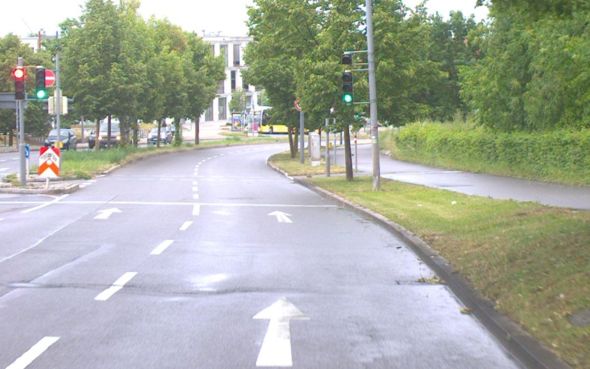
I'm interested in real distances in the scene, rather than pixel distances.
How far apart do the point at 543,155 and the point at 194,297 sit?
3674cm

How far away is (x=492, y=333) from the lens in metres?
13.8

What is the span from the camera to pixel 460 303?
16.5 meters

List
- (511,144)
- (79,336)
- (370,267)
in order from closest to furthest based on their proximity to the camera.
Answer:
1. (79,336)
2. (370,267)
3. (511,144)

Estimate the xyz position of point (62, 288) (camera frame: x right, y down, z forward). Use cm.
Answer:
(-225, 99, 1725)

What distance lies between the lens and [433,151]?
7700cm

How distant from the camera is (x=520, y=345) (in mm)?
12731

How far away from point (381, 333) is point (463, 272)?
467 centimetres

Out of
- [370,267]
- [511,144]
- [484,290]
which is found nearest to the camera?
[484,290]

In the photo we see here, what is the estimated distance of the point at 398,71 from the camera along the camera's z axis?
52565 millimetres

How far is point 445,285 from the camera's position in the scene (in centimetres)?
1841

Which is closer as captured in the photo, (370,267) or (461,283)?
(461,283)

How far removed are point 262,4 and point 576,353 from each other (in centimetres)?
4370

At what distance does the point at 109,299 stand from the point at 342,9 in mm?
37653

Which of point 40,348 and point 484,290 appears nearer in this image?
point 40,348

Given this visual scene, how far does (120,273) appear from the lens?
1890 cm

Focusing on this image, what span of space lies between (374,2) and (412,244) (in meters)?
28.8

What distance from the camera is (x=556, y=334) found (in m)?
12.5

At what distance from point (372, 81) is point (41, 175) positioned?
34.0ft

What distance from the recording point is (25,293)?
16551 millimetres

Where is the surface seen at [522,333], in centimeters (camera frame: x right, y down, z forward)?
(169, 110, 1326)

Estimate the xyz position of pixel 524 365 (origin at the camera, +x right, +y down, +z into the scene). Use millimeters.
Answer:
(1562, 1222, 12171)
